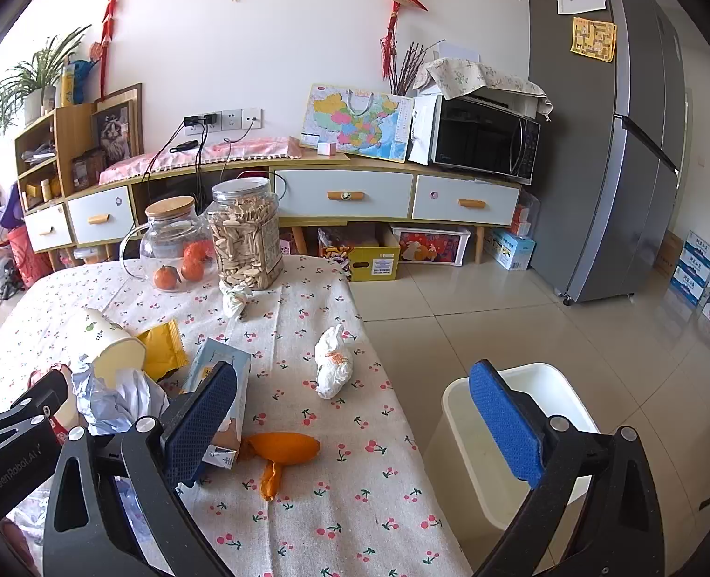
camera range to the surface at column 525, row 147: 33.1 in
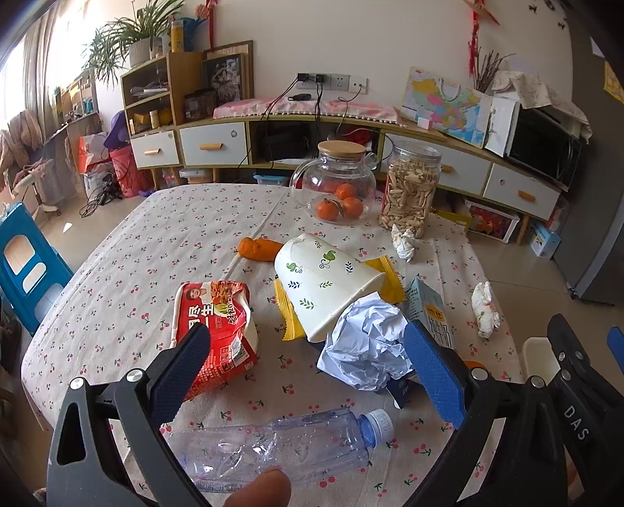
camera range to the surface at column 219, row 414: 7.2 in
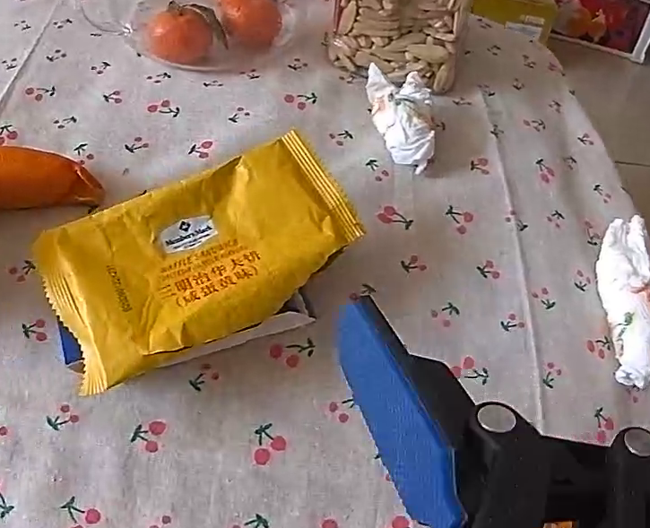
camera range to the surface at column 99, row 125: 11.1 in
